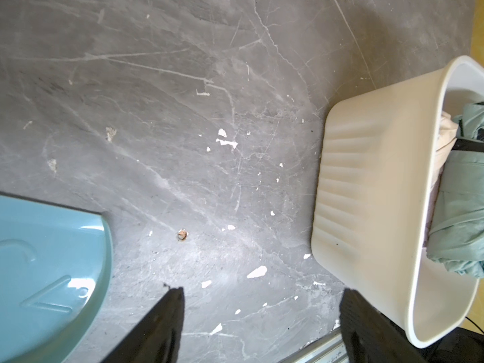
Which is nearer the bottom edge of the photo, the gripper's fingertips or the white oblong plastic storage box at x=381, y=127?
The gripper's fingertips.
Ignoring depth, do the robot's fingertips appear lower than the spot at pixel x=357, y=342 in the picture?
No.
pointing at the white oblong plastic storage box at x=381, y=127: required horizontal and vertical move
11.8 cm right, then 2.9 cm up.
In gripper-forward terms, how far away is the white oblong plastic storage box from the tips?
15.0 cm.
